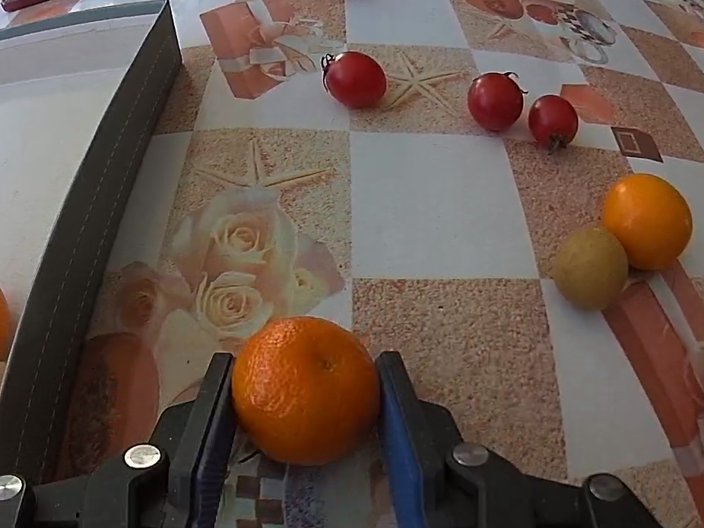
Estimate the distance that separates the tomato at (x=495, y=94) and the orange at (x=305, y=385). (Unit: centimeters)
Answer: 13.3
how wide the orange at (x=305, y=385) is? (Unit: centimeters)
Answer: 3.3
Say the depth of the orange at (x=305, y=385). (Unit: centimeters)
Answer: 9.6
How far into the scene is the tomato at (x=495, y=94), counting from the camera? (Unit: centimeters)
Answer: 16.3
